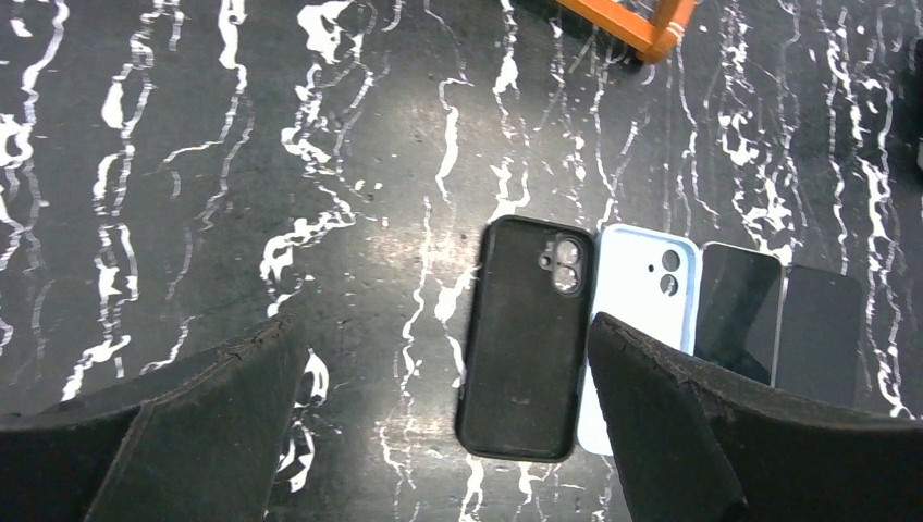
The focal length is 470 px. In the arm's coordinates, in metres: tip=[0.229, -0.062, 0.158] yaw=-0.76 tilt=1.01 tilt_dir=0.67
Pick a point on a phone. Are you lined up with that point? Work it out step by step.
Phone: at (533, 290)
Going straight down, the gripper lands at: (397, 321)
Gap right in the image ≈ 0.088 m
Gap up in the image ≈ 0.020 m
Image right, in the arm's axes = (cos(yaw), sin(yaw)) = (cos(-0.76), sin(-0.76)) = (0.725, -0.689)
Image up, in the arm's axes = (-sin(yaw), cos(yaw)) = (0.689, 0.725)
Move = gap right × image right + gap up × image up = 0.088 × (0.725, -0.689) + 0.020 × (0.689, 0.725) = (0.078, -0.046) m
Target = tip + move = (0.229, -0.062) + (0.078, -0.046) = (0.307, -0.108) m
Distance to move = √(0.078² + (-0.046)²) = 0.091 m
Lined up (within 0.02 m)? 0.091 ≥ 0.02, so no
